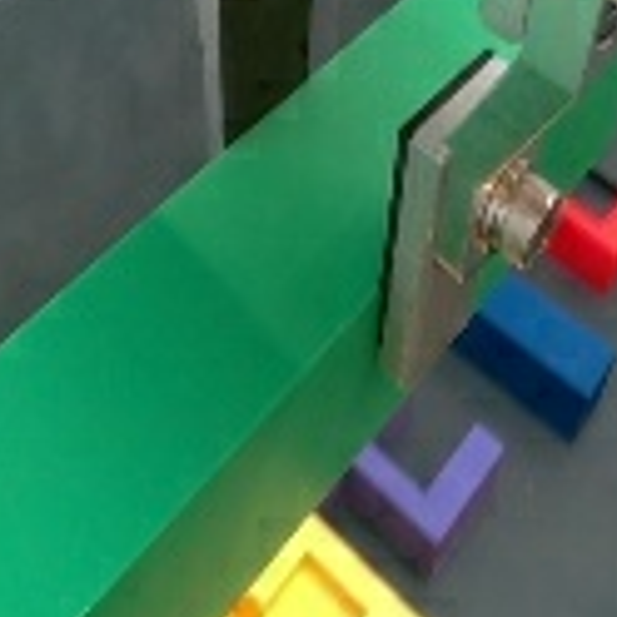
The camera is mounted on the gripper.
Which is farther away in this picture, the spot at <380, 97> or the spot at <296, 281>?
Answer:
spot at <380, 97>
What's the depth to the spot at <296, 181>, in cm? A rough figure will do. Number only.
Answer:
16
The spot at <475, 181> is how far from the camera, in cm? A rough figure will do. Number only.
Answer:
12
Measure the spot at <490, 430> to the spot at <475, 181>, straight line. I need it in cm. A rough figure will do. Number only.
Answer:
40
